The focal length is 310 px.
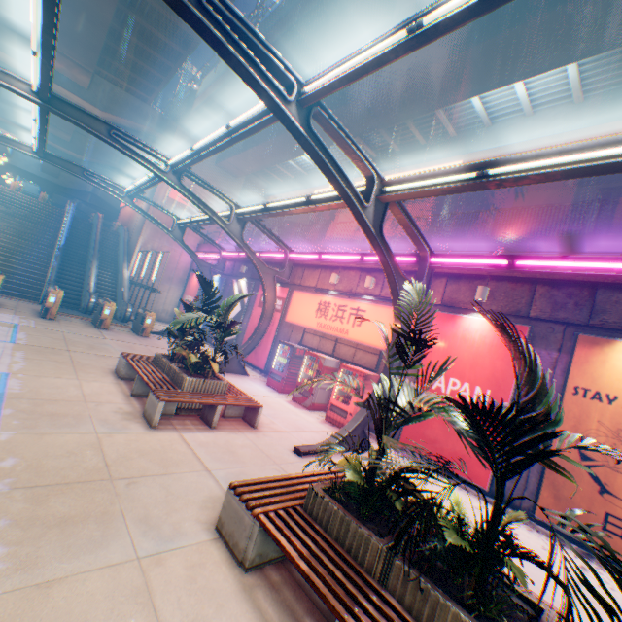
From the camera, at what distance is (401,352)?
3.76 meters

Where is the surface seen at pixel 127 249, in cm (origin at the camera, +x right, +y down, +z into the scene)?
(-1452, -489, 2466)

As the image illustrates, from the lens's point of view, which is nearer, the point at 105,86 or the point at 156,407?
the point at 156,407

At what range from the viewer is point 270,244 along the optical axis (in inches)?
722

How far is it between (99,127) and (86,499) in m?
10.4

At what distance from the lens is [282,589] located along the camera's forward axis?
3439 mm

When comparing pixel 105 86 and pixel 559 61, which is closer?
pixel 559 61

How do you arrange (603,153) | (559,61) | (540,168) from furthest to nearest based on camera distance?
(559,61) > (540,168) > (603,153)

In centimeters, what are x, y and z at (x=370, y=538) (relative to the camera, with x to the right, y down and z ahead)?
(64, 244, 333)

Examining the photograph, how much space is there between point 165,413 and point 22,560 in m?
4.24

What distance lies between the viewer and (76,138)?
31.2m

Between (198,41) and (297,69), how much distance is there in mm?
5301

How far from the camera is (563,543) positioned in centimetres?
664

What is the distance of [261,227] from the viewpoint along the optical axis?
13.6 meters

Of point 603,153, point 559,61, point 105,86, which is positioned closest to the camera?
point 603,153

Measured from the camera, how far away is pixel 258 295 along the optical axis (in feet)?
57.7

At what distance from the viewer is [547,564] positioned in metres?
1.96

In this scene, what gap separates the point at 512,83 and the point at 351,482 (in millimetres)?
14941

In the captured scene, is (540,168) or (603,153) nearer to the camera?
(603,153)

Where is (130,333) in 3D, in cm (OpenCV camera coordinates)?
(-927, 117, 1600)

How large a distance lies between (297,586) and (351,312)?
9400 millimetres

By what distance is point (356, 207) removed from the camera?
7.12 metres

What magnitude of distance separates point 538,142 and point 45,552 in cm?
1957
